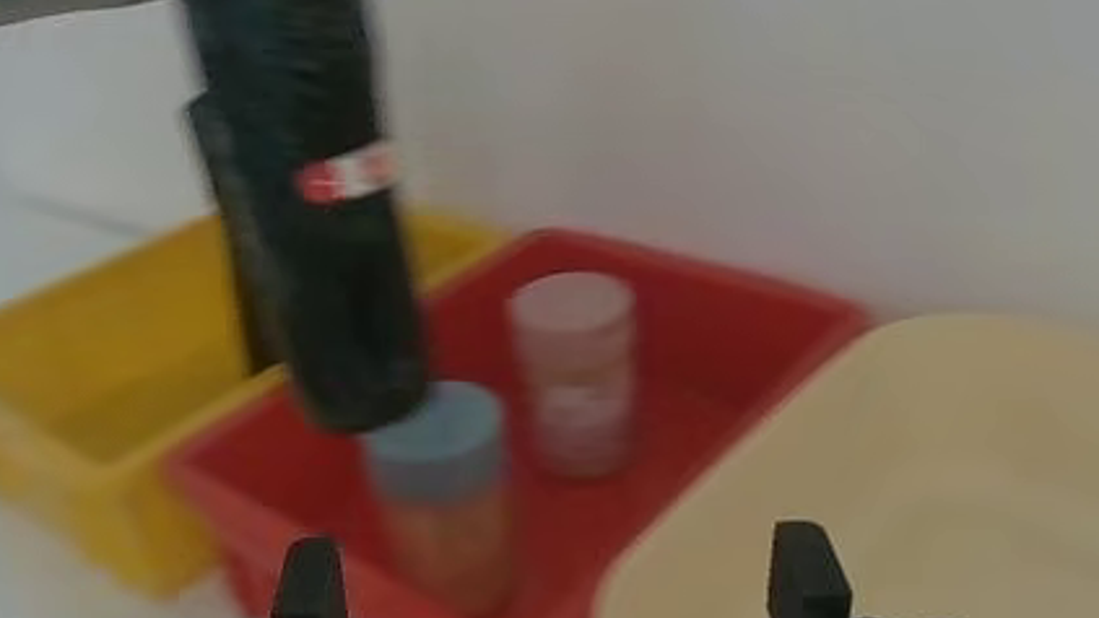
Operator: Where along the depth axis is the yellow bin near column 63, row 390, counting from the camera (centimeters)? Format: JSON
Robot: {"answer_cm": 52.6}
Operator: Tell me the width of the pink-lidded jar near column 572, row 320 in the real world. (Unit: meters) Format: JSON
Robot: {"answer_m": 0.047}
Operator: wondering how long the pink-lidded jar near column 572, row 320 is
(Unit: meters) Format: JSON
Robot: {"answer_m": 0.089}
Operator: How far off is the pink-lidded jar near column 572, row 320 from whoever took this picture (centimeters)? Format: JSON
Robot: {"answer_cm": 41.8}
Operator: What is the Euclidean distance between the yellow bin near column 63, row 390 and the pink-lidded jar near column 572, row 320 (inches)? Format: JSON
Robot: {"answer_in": 11.1}
